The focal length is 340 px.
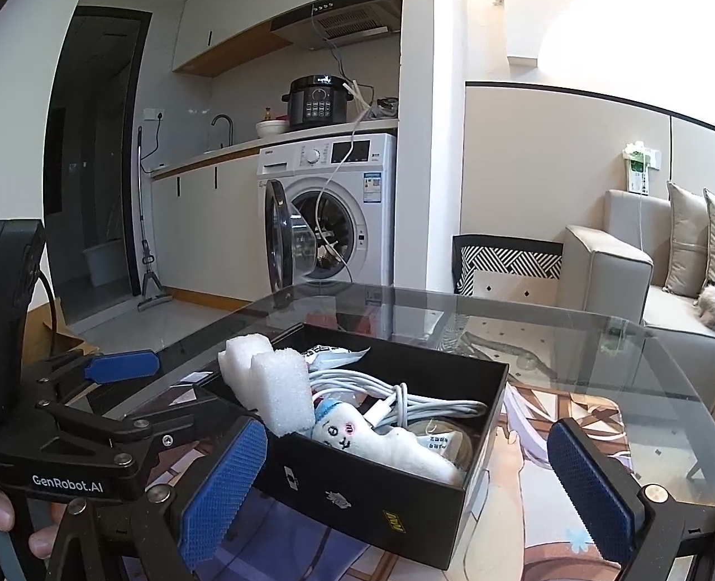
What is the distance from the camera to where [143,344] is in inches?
57.97

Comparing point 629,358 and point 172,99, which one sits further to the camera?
point 172,99

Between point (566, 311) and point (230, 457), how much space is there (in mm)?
583

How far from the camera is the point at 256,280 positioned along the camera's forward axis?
1.700 metres

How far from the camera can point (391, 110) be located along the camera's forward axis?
1200mm

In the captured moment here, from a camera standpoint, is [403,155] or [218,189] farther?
[218,189]

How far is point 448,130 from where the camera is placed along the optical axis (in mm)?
1243

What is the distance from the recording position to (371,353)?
260 mm

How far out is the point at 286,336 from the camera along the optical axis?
0.896ft

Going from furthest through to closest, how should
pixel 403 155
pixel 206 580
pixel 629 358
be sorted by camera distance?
pixel 403 155, pixel 629 358, pixel 206 580

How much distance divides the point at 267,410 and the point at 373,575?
4.17 inches

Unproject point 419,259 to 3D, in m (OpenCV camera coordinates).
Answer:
(0.218, -0.111, 1.198)

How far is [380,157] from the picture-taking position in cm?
112.9

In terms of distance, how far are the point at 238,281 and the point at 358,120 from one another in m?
1.016

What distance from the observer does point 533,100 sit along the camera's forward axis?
1.268 meters

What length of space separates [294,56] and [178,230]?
1308mm

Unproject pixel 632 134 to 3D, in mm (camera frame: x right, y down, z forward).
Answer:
(1194, -765, 1063)

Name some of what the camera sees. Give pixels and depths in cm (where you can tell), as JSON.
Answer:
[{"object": "white plush toy", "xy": [391, 442], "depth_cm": 15.3}, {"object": "foam block", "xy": [274, 387], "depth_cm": 14.7}, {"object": "box", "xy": [368, 493], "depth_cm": 13.9}, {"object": "coiled white cable", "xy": [423, 402]}]
